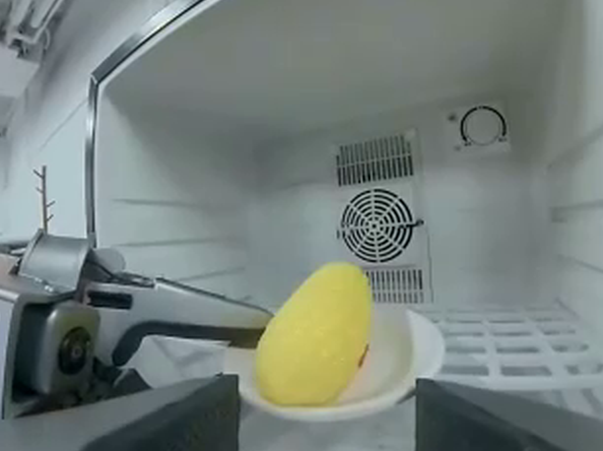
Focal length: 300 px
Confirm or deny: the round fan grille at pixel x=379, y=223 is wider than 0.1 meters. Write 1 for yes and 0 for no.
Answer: 0
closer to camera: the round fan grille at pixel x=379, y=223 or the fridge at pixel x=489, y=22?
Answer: The fridge is in front.
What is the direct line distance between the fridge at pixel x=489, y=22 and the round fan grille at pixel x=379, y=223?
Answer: roughly 21.1 centimeters
